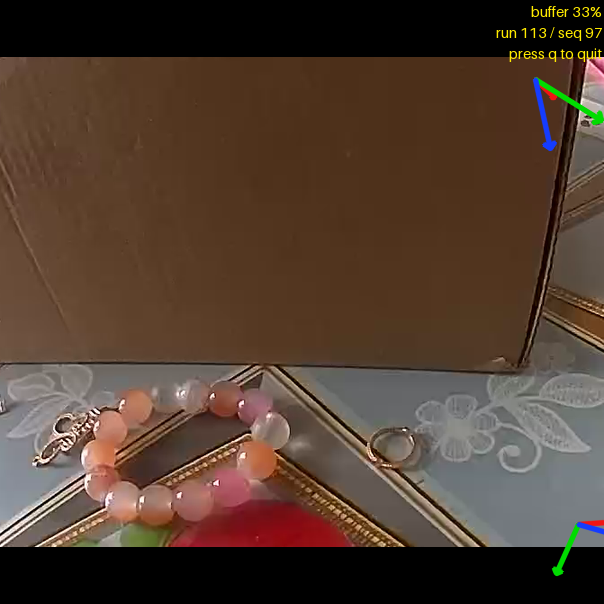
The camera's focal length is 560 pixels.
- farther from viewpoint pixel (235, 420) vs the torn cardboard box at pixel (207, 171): pixel (235, 420)
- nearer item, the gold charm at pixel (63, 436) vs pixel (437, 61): pixel (437, 61)
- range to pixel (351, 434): 142 mm
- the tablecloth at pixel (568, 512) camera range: 113 mm
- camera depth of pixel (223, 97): 112 mm
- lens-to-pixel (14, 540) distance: 132 mm
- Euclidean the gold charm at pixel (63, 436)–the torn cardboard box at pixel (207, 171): 93 mm
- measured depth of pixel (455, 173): 114 mm
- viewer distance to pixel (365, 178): 120 mm
